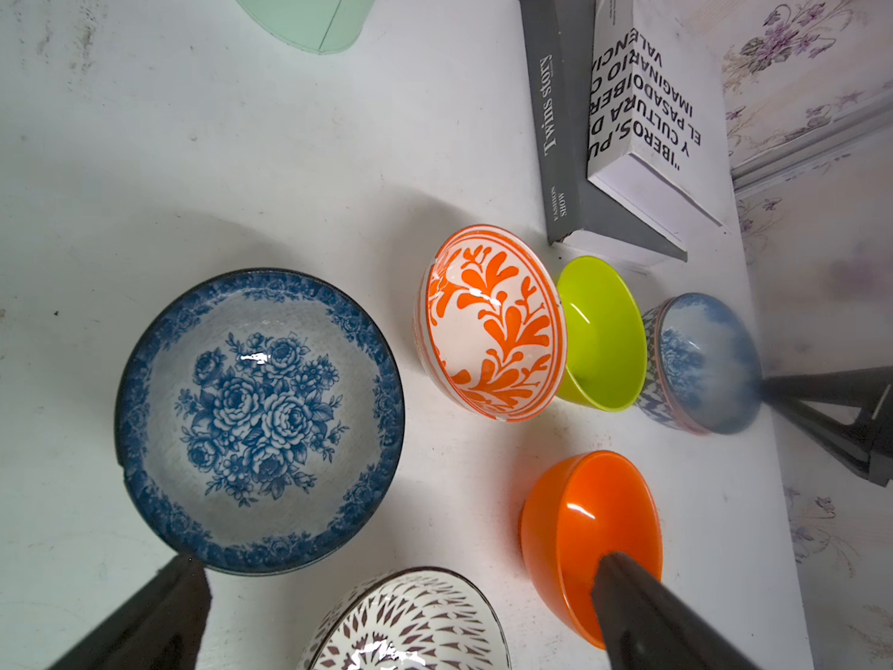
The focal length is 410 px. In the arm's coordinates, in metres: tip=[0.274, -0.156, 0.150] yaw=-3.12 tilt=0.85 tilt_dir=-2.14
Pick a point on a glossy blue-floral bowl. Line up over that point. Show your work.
Glossy blue-floral bowl: pixel (260, 422)
Going straight down, the gripper lands at: (268, 502)
Gap right in the image ≈ -0.003 m
Gap up in the image ≈ 0.036 m
Image right, in the arm's axes = (cos(yaw), sin(yaw)) = (cos(-3.12), sin(-3.12)) = (-1.000, -0.022)
Image up, in the arm's axes = (-sin(yaw), cos(yaw)) = (0.022, -1.000)
Move = gap right * image right + gap up * image up = -0.003 * (-1.000, -0.022) + 0.036 * (0.022, -1.000) = (0.004, -0.036) m
Target = tip + move = (0.274, -0.156) + (0.004, -0.036) = (0.278, -0.192) m
Distance to move = sqrt(0.004^2 + (-0.036)^2) = 0.036 m
Lined up to begin with (within 0.02 m)? 0.036 >= 0.02, so no
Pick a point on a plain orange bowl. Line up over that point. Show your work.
Plain orange bowl: pixel (590, 510)
Going straight down, the gripper lands at: (268, 502)
Gap right in the image ≈ 0.239 m
Gap up in the image ≈ -0.024 m
Image right, in the arm's axes = (cos(yaw), sin(yaw)) = (cos(-3.12), sin(-3.12)) = (-1.000, -0.022)
Image up, in the arm's axes = (-sin(yaw), cos(yaw)) = (0.022, -1.000)
Move = gap right * image right + gap up * image up = 0.239 * (-1.000, -0.022) + (-0.024) * (0.022, -1.000) = (-0.240, 0.019) m
Target = tip + move = (0.274, -0.156) + (-0.240, 0.019) = (0.034, -0.137) m
Distance to move = sqrt((-0.240)^2 + 0.019^2) = 0.241 m
Lined up to begin with (within 0.02 m)? 0.241 >= 0.02, so no
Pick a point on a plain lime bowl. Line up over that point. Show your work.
Plain lime bowl: pixel (606, 364)
Going straight down, the gripper lands at: (268, 502)
Gap right in the image ≈ 0.275 m
Gap up in the image ≈ 0.082 m
Image right, in the arm's axes = (cos(yaw), sin(yaw)) = (cos(-3.12), sin(-3.12)) = (-1.000, -0.022)
Image up, in the arm's axes = (-sin(yaw), cos(yaw)) = (0.022, -1.000)
Move = gap right * image right + gap up * image up = 0.275 * (-1.000, -0.022) + 0.082 * (0.022, -1.000) = (-0.273, -0.088) m
Target = tip + move = (0.274, -0.156) + (-0.273, -0.088) = (0.001, -0.244) m
Distance to move = sqrt((-0.273)^2 + (-0.088)^2) = 0.287 m
Lined up to begin with (within 0.02 m)? 0.287 >= 0.02, so no
